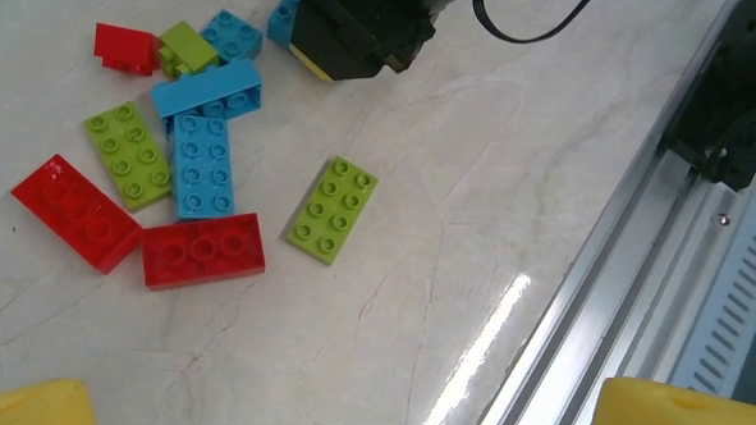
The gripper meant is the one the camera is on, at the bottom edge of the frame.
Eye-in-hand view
**how far is the red lego at <58, 193> away from the gripper tips
(A) 239 mm (B) 486 mm**
A

**Please say distance from gripper finger tip until the long blue brick at <202, 174>.
(A) 325 mm (B) 144 mm (C) 96 mm (D) 216 mm**
D

